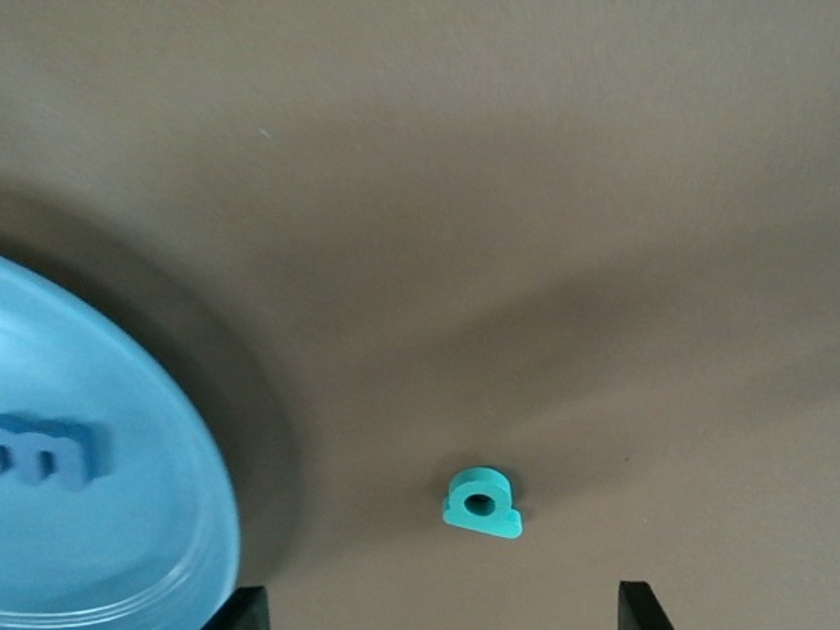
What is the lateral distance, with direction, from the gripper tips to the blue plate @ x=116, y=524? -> 0.130 meters left.
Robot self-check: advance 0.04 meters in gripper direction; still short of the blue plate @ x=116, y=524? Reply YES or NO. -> YES.
